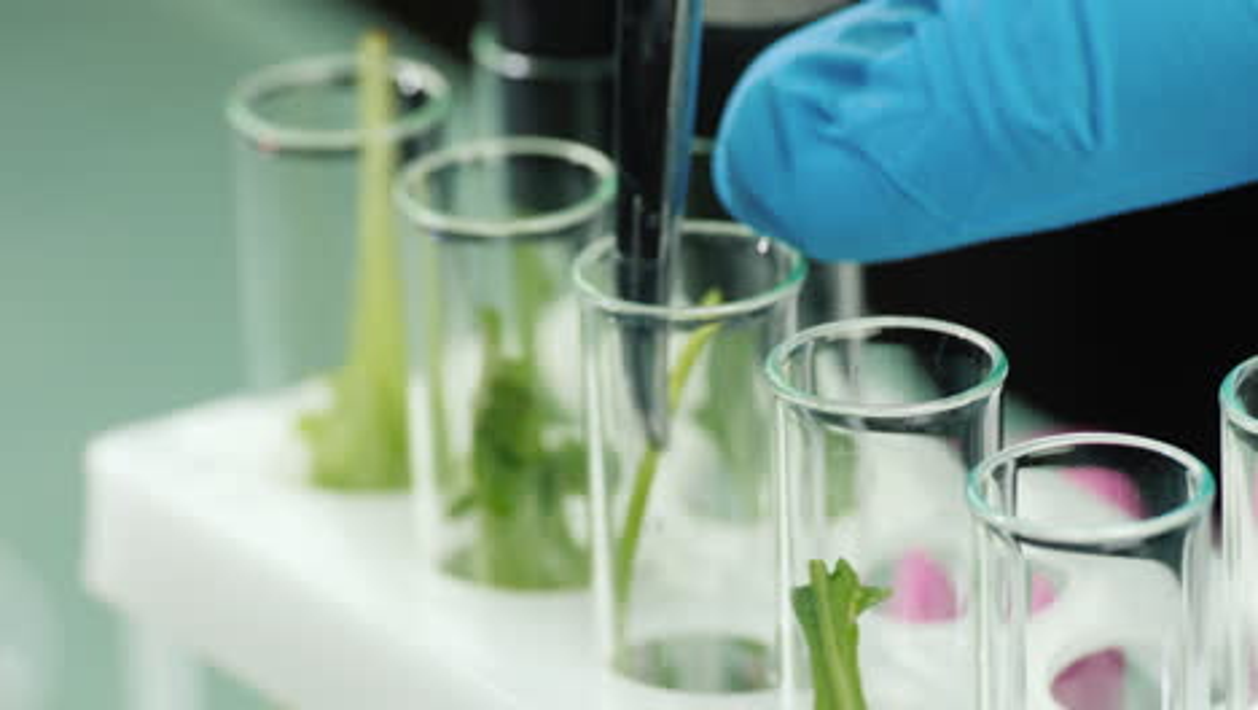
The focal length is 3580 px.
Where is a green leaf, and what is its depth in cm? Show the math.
Position in the image: (374, 324)
Opposite edges: (358, 485), (380, 33)
Span in the image = √((380 - 358)² + (485 - 33)²) = 453 px
Real span ≈ 4.0 cm
Depth = focal length · real span / span in the image = 3580 · 4.0 / 453 = 31.6 cm
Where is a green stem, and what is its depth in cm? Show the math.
Position in the image: (651, 469)
Opposite edges: (616, 625), (710, 291)
Span in the image = √((710 - 616)² + (625 - 291)²) = 347 px
Real span ≈ 2.8 cm
Depth = focal length · real span / span in the image = 3580 · 2.8 / 347 = 28.9 cm
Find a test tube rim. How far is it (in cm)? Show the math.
Position in the image: (1089, 531)
Opposite edges: (966, 493), (1216, 493)
Span in the image = 1216 - 966 = 250 px
Real span ≈ 1.7 cm
Depth = focal length · real span / span in the image = 3580 · 1.7 / 250 = 24.3 cm
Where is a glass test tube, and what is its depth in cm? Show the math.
Position in the image: (694, 474)
Opposite edges: (684, 700), (694, 227)
Span in the image = √((694 - 684)² + (700 - 227)²) = 473 px
Real span ≈ 3.8 cm
Depth = focal length · real span / span in the image = 3580 · 3.8 / 473 = 28.8 cm
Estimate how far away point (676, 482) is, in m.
0.287
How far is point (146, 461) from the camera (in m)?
0.325
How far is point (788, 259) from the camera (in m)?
0.285
